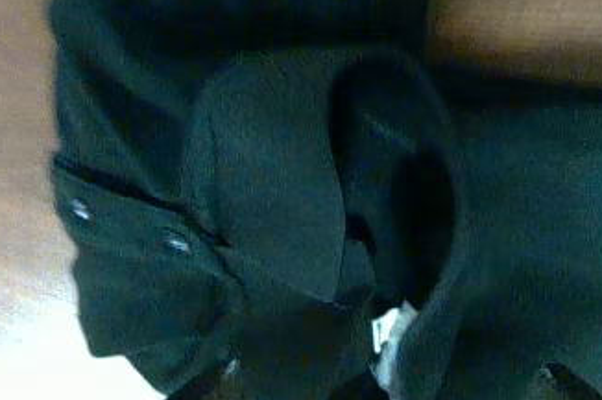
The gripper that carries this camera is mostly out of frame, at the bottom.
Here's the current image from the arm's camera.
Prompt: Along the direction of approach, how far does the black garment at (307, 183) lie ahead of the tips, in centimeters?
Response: Approximately 10.0 cm.

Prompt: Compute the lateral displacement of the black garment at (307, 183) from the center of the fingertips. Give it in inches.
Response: Left by 1.0 in.

